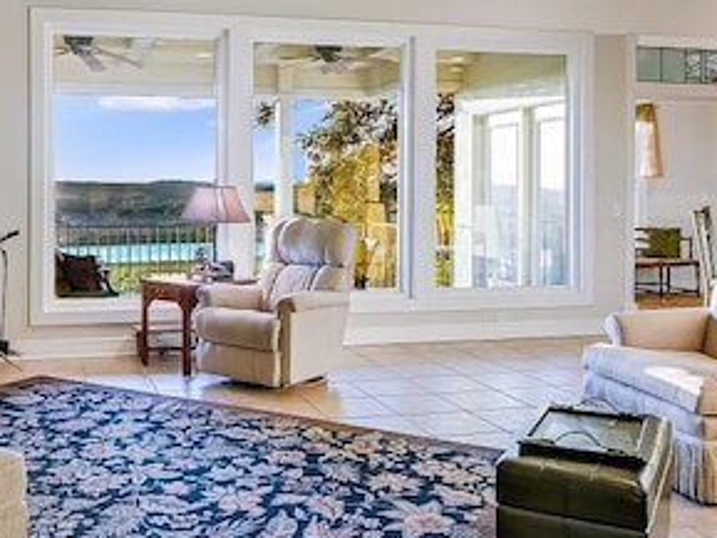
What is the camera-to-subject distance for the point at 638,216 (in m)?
10.9

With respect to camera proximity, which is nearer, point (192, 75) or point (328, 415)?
point (328, 415)

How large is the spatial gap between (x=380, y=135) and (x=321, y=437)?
328cm

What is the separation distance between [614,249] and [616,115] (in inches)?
44.0

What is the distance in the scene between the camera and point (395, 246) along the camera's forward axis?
710cm

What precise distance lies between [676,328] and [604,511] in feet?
7.15

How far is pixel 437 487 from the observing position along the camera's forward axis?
3.78 m

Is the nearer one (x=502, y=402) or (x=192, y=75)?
(x=502, y=402)

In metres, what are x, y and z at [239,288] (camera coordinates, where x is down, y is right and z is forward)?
(0.12, -0.78, 5.60)

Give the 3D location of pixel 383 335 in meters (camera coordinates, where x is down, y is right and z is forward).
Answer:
(0.50, 0.16, 6.94)

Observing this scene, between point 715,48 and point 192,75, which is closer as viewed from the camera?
point 192,75

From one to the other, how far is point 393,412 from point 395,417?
0.10m

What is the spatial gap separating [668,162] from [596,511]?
9.18 metres

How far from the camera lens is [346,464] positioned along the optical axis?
400 cm

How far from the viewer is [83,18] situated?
5753mm

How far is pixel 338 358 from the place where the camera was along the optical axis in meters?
5.63

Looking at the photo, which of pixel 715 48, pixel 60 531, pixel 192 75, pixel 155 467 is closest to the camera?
pixel 60 531

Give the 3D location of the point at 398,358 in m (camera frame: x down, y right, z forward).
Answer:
(0.62, 0.26, 6.42)

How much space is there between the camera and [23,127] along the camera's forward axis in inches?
223

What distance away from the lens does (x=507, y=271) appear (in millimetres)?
7542

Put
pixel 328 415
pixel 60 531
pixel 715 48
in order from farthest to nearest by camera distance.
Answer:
pixel 715 48 → pixel 328 415 → pixel 60 531

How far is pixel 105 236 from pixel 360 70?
241 cm

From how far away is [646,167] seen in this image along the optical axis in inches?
423
